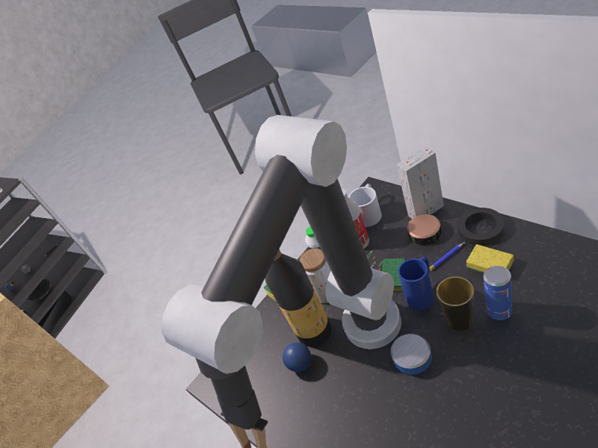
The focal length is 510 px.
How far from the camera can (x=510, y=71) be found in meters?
1.24

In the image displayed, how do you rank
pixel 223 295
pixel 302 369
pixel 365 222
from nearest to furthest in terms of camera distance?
pixel 223 295 < pixel 302 369 < pixel 365 222

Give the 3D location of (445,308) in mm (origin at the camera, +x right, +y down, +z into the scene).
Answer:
(311, 180, 1093)

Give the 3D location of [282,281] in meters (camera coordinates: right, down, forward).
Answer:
(-0.035, 0.121, 1.071)

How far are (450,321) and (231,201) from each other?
6.108 feet

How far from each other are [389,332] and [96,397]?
153.8cm

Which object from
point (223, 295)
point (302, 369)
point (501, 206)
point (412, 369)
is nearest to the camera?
point (223, 295)

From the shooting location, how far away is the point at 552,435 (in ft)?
3.10

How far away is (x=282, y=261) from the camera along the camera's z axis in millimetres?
1063

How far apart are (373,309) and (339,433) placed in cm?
26.7

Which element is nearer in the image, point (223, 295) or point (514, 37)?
point (223, 295)

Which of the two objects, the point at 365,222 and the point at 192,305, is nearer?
the point at 192,305

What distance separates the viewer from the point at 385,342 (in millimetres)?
1166

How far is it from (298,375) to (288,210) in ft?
1.78

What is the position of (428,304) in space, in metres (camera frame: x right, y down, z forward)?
(0.304, 0.188, 1.205)

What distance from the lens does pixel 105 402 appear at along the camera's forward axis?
7.035 ft

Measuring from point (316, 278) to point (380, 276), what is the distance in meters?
0.20

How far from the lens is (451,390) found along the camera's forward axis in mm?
1061

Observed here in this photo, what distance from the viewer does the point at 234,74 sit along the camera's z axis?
283.9 cm

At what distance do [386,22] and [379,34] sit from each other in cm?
4.9

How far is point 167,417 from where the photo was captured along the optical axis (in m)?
2.00

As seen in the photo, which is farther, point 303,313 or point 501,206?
point 501,206

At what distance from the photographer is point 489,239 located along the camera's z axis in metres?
1.27
